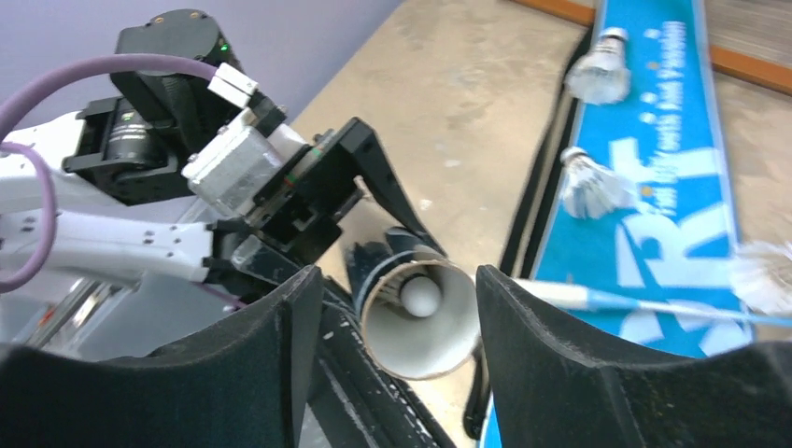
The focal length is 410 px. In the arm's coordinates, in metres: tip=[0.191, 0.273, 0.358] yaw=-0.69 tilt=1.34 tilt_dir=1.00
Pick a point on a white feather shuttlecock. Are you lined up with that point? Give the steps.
White feather shuttlecock: pixel (763, 259)
Going straight down, the gripper lands at: (466, 314)
Offset right in the picture ≈ 0.214 m
Offset up in the picture ≈ 0.080 m
Picture right, in the arm's axes = (cos(yaw), sin(yaw)) = (cos(-0.69), sin(-0.69)) = (0.771, -0.637)
Picture up, in the arm's axes = (-sin(yaw), cos(yaw)) = (0.637, 0.771)
Move = offset right × picture right + offset up × picture up = 0.214 × (0.771, -0.637) + 0.080 × (0.637, 0.771) = (0.216, -0.075) m
New position = tip + move = (0.191, 0.273) + (0.216, -0.075) = (0.407, 0.198) m
Length of the move = √(0.216² + (-0.075)²) = 0.229 m
Lined up (within 0.02 m)? 0.229 ≥ 0.02, so no
